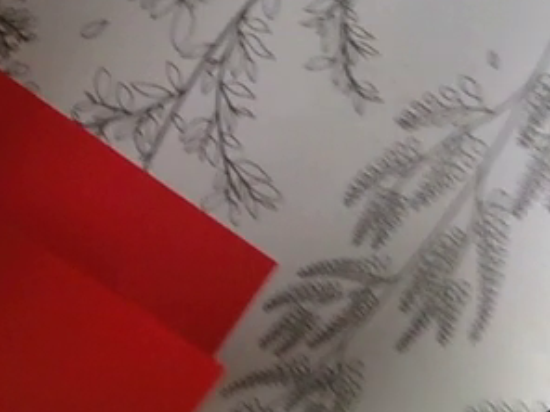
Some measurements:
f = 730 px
the spot at pixel (142,140) camera range:
0.142 m
camera depth of the spot at pixel (281,388):
0.143 m
the spot at pixel (472,15) distance from the spot at pixel (357,364):
0.071 m
